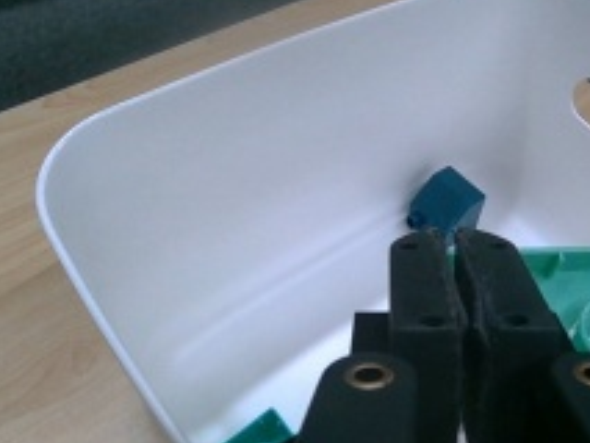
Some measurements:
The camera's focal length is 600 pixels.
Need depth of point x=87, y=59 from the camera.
Approx. 1444 mm
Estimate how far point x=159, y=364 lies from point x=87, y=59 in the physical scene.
Approx. 1288 mm
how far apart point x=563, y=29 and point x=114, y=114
Approx. 217 mm
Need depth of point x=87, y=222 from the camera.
Approx. 212 mm
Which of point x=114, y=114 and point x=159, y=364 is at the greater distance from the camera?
Point x=159, y=364
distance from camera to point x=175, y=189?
Approx. 242 mm
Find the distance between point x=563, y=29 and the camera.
Approx. 287 mm
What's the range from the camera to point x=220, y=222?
Approx. 276 mm
